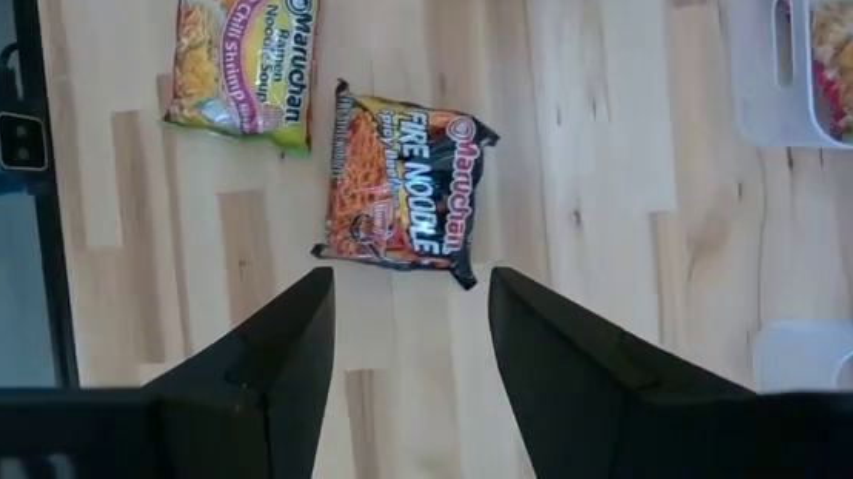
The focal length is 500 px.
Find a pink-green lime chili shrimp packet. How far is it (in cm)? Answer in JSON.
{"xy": [244, 48], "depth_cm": 35.7}
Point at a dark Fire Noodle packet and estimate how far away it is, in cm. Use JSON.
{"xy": [402, 184], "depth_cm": 34.0}
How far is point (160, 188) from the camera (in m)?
0.405
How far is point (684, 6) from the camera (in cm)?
36.2
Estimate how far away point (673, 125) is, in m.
0.366
